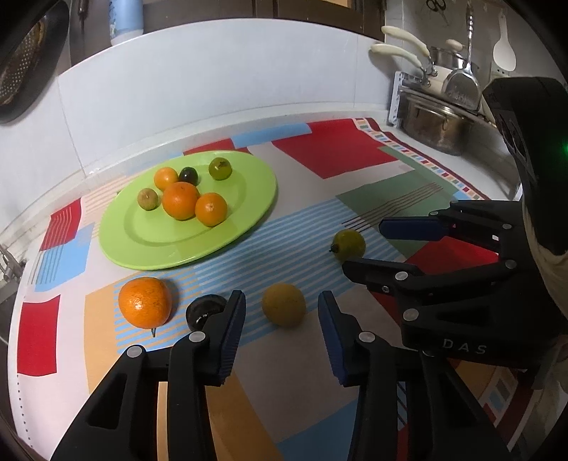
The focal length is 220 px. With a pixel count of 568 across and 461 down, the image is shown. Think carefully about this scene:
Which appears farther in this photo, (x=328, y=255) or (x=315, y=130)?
(x=315, y=130)

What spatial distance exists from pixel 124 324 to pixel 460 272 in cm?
22.4

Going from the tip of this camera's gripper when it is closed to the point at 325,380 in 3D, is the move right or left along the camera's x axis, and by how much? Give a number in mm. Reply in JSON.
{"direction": "right", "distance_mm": 27}

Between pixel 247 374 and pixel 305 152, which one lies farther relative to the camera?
pixel 305 152

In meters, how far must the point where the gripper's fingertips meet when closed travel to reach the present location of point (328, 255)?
0.07

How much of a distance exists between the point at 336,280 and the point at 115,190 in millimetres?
342

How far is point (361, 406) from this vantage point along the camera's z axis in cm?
4.8

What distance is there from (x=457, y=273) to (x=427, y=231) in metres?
0.07

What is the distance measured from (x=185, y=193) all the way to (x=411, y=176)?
1.016 ft

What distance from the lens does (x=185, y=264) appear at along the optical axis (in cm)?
17.5

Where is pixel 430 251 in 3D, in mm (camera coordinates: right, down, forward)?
(147, 11, 179)

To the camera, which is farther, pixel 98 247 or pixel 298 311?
pixel 98 247

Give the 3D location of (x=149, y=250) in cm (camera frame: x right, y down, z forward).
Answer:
(-12.0, 0.9, 17.3)

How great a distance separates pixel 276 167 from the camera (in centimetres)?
29.4

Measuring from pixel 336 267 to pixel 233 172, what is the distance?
0.589 feet

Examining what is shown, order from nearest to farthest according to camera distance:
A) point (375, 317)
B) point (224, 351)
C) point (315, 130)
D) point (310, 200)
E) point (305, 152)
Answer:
point (224, 351), point (375, 317), point (310, 200), point (305, 152), point (315, 130)

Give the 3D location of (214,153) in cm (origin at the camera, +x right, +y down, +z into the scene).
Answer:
(-9.9, -12.9, 29.4)

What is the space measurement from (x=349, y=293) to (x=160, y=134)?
36.0 centimetres

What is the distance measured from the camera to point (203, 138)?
324 mm

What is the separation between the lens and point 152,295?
121 mm

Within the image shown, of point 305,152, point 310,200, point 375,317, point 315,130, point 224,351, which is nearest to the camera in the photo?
point 224,351

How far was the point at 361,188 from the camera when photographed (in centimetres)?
25.3

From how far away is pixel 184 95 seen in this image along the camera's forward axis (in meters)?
0.27

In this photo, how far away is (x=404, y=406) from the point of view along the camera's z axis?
9.0cm

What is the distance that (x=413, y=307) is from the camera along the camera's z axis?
0.08m

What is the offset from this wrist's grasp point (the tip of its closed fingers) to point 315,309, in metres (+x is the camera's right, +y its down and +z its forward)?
(0.024, 0.013, 0.016)

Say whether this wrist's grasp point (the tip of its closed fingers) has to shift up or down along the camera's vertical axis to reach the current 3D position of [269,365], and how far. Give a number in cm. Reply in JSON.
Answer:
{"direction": "down", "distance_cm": 4.3}
